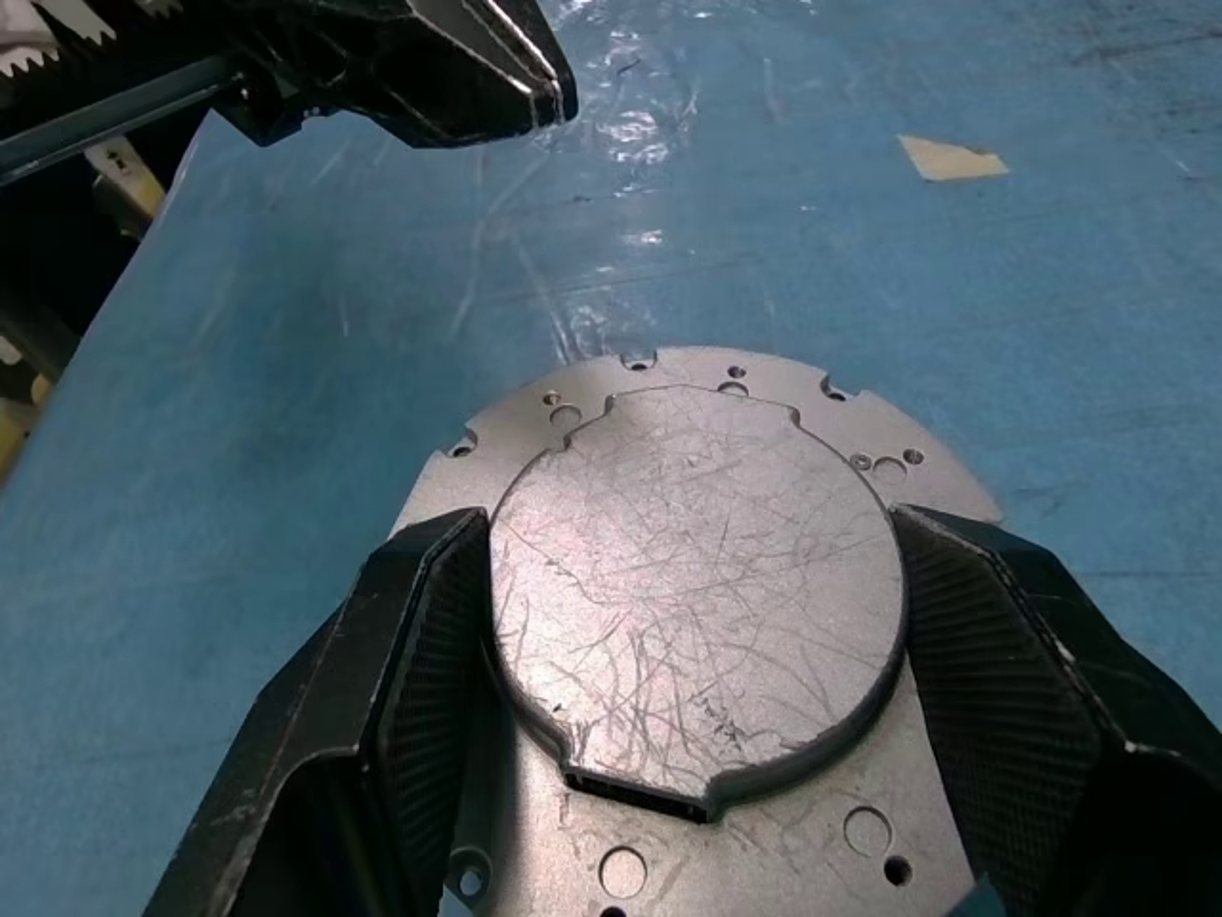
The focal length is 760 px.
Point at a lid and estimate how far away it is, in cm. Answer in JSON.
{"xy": [695, 583], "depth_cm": 9.3}
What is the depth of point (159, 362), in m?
0.208
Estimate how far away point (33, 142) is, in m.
0.114
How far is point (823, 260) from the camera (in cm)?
19.5
